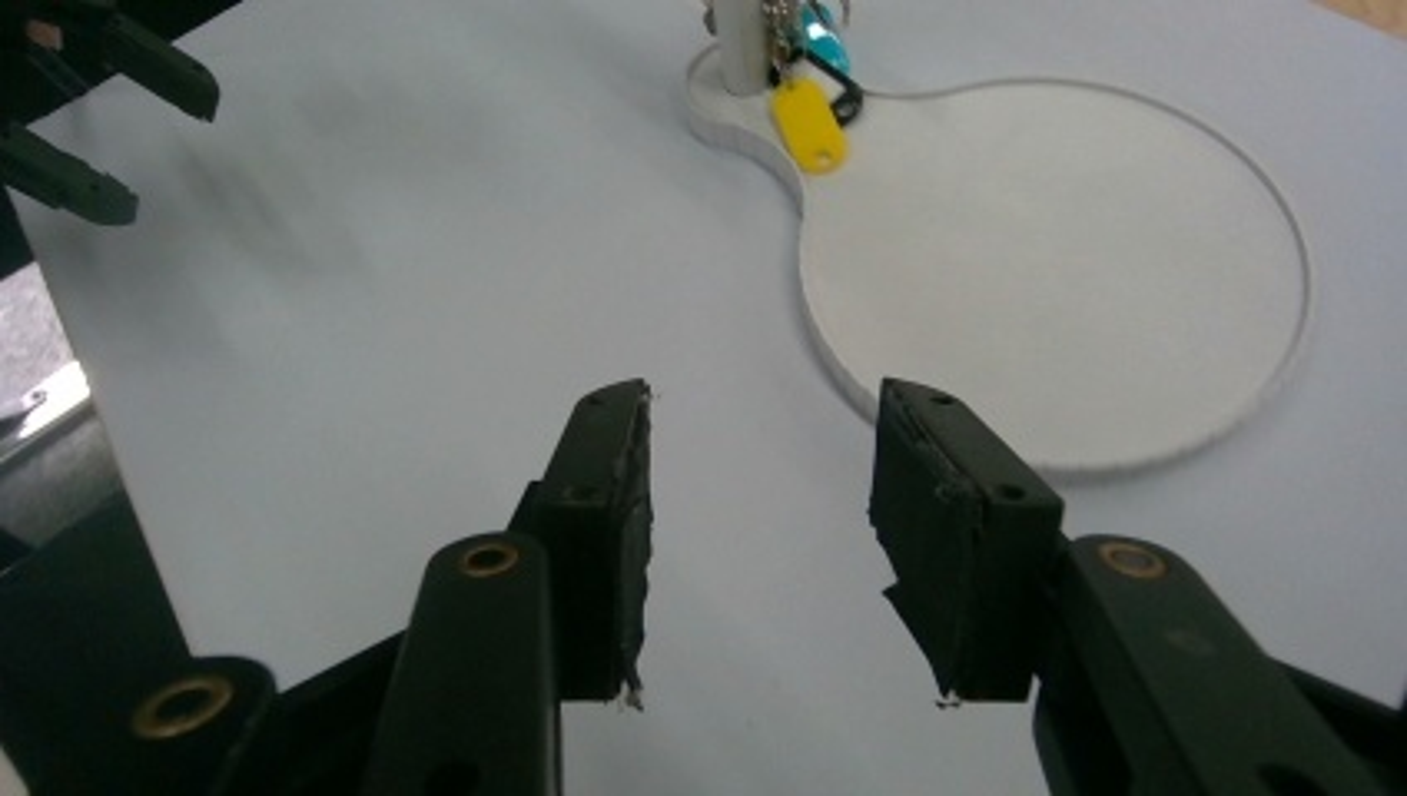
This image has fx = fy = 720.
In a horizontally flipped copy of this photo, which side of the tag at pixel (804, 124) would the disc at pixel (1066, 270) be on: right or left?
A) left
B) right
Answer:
A
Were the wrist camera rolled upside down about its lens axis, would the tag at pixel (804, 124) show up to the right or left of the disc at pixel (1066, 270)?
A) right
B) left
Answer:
A
